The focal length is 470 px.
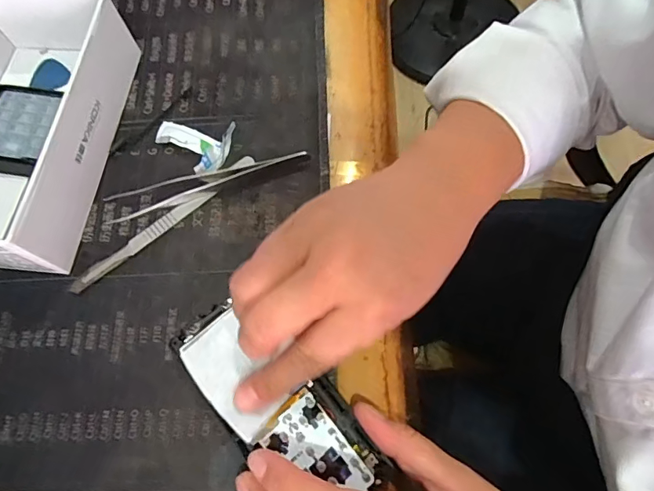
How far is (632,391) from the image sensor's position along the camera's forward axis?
0.786ft

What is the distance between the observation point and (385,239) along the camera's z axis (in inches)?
8.31

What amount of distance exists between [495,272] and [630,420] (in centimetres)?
31.4

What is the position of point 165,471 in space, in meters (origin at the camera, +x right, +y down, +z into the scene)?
(-0.084, 0.118, 0.246)

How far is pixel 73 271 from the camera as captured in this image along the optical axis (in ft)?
0.938

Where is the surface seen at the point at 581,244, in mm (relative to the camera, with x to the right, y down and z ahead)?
(274, -1, 508)

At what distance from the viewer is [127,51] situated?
330 mm

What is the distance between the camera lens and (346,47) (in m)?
0.342

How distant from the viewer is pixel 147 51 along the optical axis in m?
0.345

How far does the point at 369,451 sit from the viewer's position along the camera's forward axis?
23.6cm

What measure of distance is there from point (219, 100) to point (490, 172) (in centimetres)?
18.9

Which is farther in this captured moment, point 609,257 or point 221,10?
point 221,10

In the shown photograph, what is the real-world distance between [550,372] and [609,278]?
276 millimetres

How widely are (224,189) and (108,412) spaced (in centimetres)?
14.5

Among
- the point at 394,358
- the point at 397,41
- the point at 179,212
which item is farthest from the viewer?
the point at 397,41

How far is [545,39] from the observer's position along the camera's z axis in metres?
0.288

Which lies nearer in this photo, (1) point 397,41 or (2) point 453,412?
(2) point 453,412

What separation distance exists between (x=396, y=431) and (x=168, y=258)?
0.164 m

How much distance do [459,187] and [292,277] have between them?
0.333ft

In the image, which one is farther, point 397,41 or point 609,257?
point 397,41

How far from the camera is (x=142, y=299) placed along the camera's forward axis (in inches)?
11.00

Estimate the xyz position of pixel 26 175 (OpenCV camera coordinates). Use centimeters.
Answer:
(-19.6, -4.6, 30.7)

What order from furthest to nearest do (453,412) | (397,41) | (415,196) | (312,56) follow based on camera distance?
(397,41), (453,412), (312,56), (415,196)
